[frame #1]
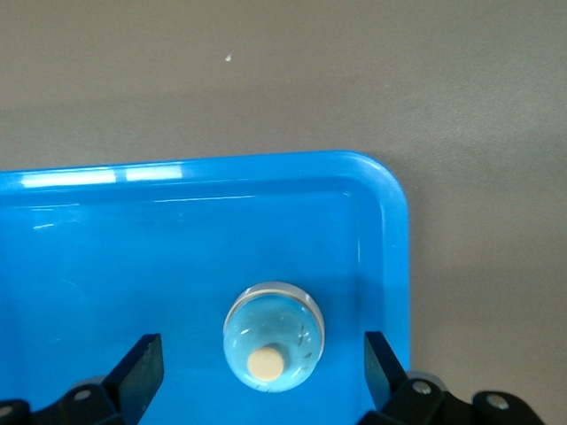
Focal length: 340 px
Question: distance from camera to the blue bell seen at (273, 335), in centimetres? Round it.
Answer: ~19 centimetres

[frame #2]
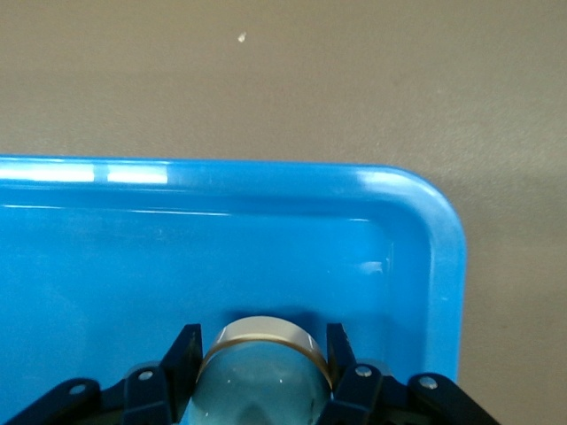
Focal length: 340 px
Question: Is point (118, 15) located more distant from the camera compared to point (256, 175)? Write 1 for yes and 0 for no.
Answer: 1

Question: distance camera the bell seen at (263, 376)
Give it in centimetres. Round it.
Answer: ~12 centimetres

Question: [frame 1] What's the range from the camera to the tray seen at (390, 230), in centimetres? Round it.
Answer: ~18 centimetres

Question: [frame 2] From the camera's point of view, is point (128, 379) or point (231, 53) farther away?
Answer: Point (231, 53)

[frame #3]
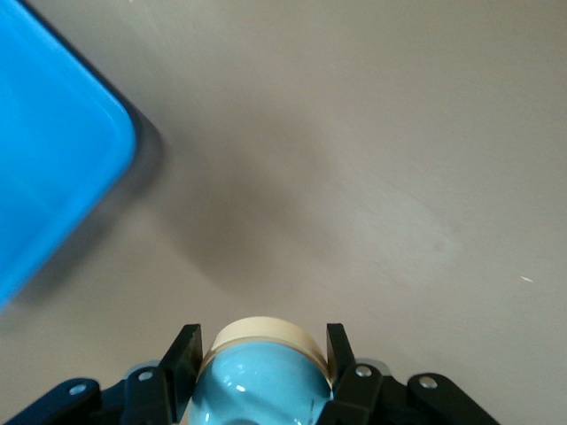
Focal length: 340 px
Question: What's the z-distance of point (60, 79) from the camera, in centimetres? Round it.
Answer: ~28 centimetres

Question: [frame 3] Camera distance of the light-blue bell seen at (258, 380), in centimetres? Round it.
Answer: ~12 centimetres

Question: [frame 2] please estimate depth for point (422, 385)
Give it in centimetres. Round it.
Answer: ~10 centimetres

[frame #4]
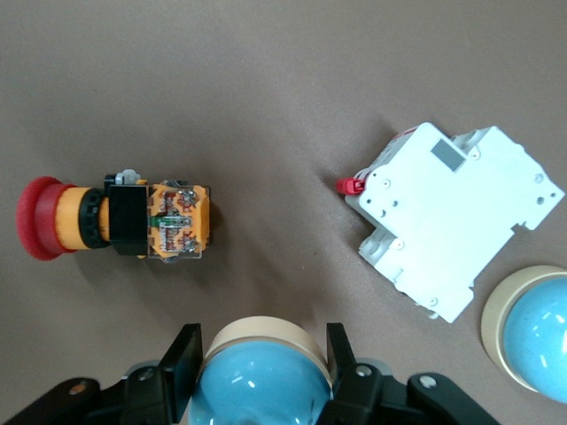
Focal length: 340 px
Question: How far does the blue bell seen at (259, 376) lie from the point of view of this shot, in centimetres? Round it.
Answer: ~12 centimetres

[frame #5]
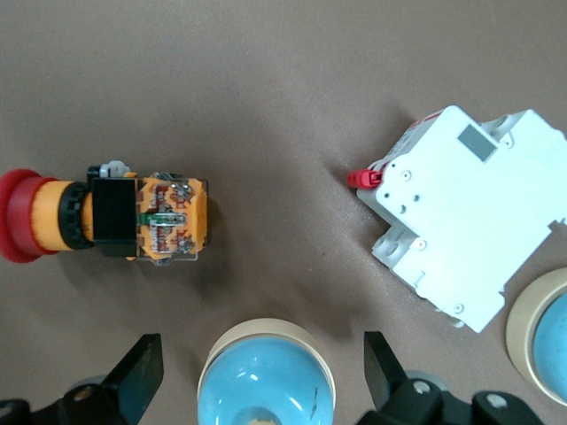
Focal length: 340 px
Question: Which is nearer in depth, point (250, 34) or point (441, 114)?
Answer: Point (441, 114)

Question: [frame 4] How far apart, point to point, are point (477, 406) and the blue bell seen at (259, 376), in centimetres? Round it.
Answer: ~7 centimetres

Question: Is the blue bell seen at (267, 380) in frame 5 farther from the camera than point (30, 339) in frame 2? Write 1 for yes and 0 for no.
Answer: 0

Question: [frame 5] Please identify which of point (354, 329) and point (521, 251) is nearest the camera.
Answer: Point (521, 251)

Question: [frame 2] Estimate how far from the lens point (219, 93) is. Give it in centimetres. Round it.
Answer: ~17 centimetres

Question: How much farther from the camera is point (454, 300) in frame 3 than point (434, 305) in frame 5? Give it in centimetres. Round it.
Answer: 17 centimetres

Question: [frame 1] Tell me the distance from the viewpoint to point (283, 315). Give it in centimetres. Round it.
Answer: ~19 centimetres

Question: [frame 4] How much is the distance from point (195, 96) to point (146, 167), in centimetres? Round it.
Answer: ~4 centimetres

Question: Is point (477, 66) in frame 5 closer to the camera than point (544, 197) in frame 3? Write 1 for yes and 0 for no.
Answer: 1

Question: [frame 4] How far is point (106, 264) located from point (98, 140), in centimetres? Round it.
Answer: ~6 centimetres

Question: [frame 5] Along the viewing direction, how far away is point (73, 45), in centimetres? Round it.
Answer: ~15 centimetres

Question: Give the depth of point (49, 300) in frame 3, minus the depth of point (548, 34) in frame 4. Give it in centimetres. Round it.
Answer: 15 centimetres

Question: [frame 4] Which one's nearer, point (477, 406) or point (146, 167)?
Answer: Point (477, 406)

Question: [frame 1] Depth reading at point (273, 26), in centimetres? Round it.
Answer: ~20 centimetres

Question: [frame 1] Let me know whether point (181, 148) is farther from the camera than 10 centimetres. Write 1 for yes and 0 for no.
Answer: 1

